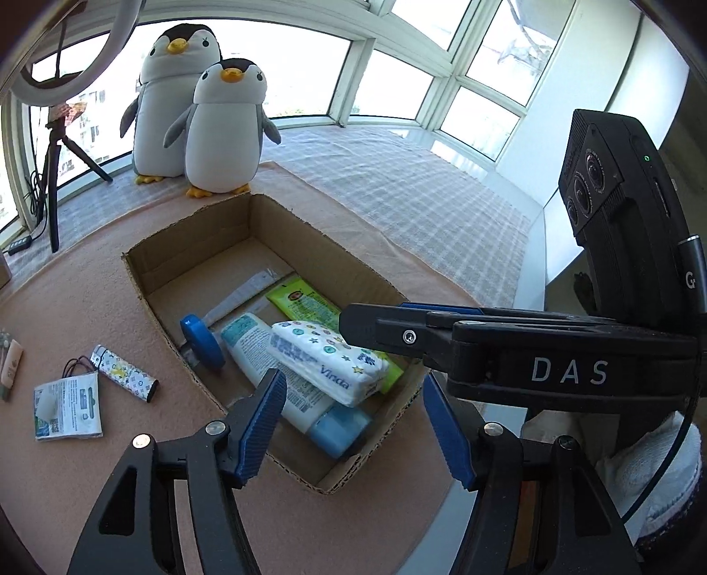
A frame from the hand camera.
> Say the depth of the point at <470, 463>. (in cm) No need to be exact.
6 centimeters.
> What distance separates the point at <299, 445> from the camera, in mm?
193 millimeters.
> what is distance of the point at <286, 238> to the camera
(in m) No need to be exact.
0.29 meters.
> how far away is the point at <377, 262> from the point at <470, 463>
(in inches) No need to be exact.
12 inches.
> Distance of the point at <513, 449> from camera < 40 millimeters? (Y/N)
N.
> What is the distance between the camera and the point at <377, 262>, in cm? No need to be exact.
36 centimeters.
